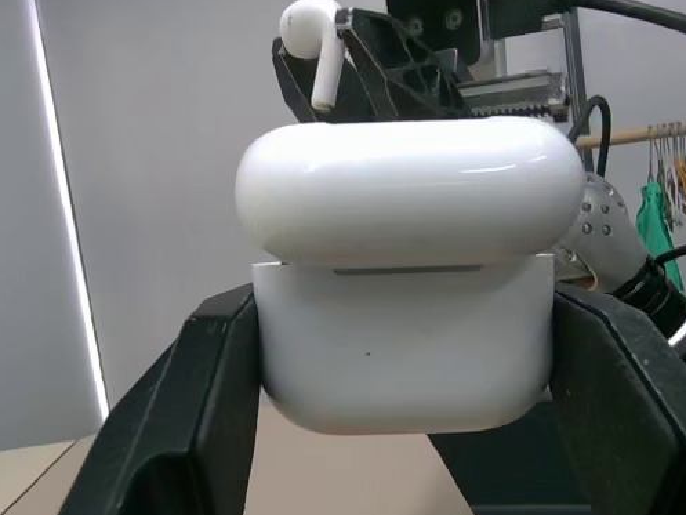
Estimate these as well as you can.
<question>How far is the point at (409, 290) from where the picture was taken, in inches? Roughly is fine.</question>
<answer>Looks like 3 in.</answer>
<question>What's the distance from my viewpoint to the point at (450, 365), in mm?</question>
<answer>I'd estimate 86 mm.</answer>
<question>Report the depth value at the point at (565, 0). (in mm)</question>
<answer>It's 202 mm away.</answer>
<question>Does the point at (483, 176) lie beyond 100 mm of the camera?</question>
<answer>no</answer>
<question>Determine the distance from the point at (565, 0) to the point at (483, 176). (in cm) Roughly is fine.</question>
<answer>17 cm</answer>
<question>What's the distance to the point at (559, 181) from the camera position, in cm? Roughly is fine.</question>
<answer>About 7 cm.</answer>
